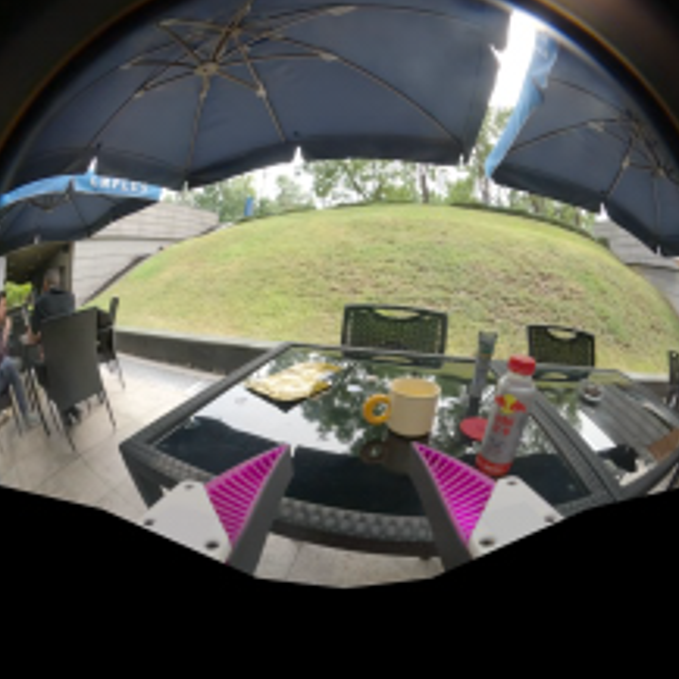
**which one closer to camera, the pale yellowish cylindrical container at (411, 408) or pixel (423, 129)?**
The pale yellowish cylindrical container at (411, 408).

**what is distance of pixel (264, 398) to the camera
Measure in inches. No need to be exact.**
Around 23 inches.

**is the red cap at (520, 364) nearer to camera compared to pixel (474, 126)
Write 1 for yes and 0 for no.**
1

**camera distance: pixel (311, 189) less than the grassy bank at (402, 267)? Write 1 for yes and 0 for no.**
0

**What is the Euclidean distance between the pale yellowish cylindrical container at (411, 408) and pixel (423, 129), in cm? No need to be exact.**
Around 192 centimetres.

